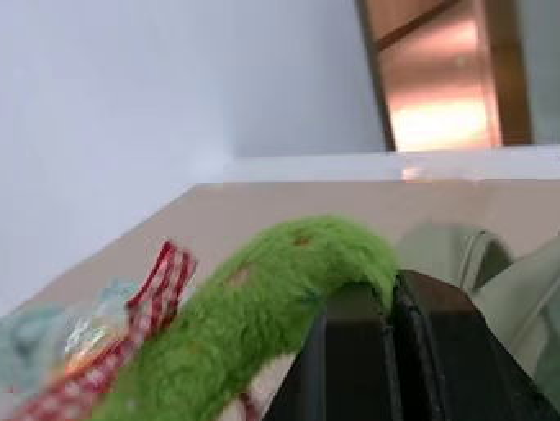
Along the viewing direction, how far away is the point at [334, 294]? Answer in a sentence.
Measured from the camera, the point at [334, 294] is 8.9 cm away.
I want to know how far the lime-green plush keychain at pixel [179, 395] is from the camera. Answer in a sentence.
The picture puts the lime-green plush keychain at pixel [179, 395] at a depth of 10.6 cm.
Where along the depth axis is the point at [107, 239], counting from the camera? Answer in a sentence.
The point at [107, 239] appears at a camera distance of 78.8 cm.
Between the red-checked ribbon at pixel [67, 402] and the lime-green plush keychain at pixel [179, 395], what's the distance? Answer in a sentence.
The distance separating the red-checked ribbon at pixel [67, 402] and the lime-green plush keychain at pixel [179, 395] is roughly 34.4 cm.
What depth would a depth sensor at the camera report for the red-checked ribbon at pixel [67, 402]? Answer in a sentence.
The red-checked ribbon at pixel [67, 402] lies at roughly 41.6 cm from the camera.
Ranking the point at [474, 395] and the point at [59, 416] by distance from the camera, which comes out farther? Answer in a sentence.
Of the point at [474, 395] and the point at [59, 416], the more remote from the camera is the point at [59, 416].
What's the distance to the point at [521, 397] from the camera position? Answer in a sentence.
The depth at the point at [521, 397] is 6.4 cm.
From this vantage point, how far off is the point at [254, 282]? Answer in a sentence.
The point at [254, 282] is at a depth of 10.8 cm.
